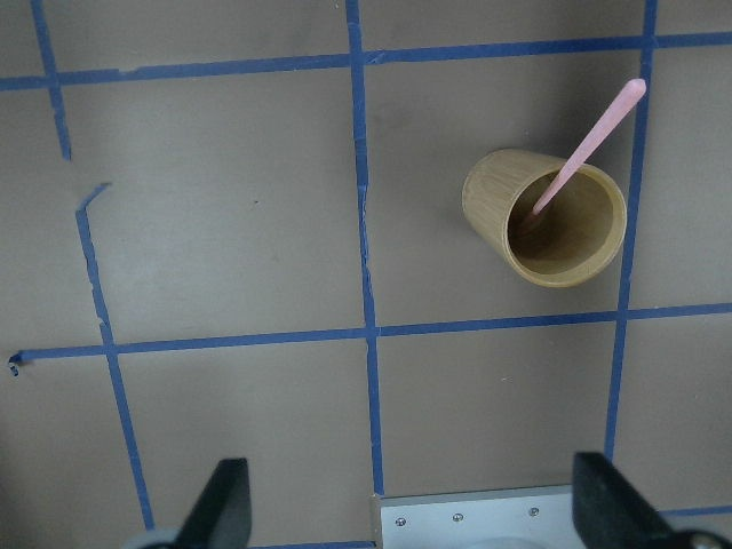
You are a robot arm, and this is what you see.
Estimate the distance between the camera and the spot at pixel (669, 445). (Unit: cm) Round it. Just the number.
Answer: 55
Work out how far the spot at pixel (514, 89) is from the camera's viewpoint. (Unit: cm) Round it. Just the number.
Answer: 44
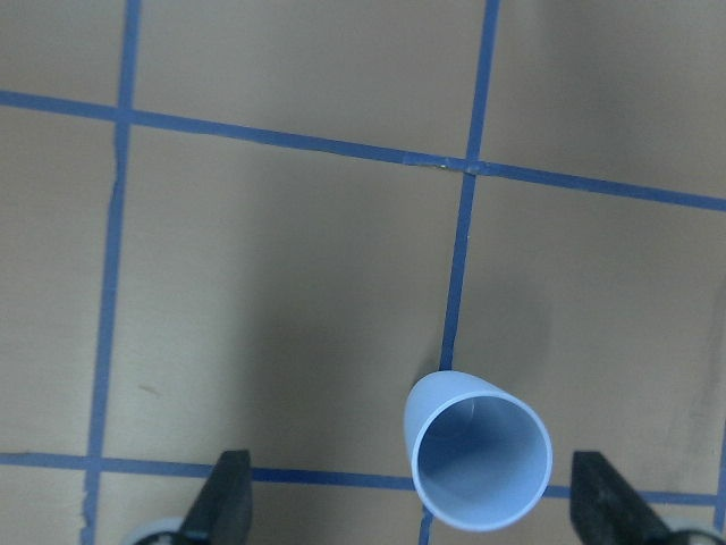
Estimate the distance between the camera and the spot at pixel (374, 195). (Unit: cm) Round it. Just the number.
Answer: 38
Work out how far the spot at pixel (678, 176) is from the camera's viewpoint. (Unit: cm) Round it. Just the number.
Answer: 41
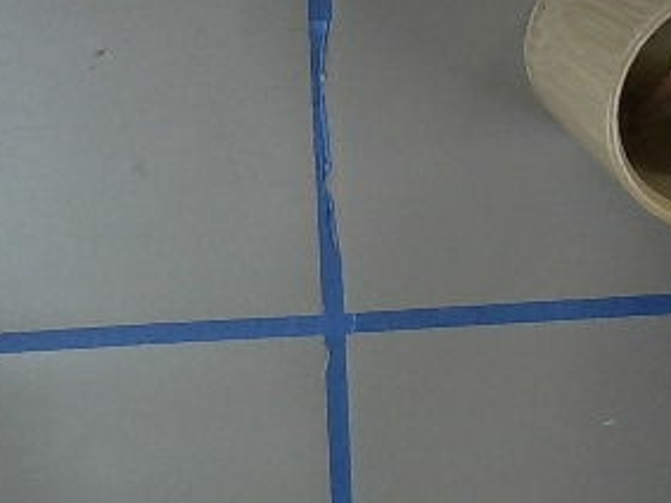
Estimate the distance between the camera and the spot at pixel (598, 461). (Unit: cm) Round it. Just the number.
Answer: 54
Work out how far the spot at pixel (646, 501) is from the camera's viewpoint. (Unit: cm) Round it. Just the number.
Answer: 54
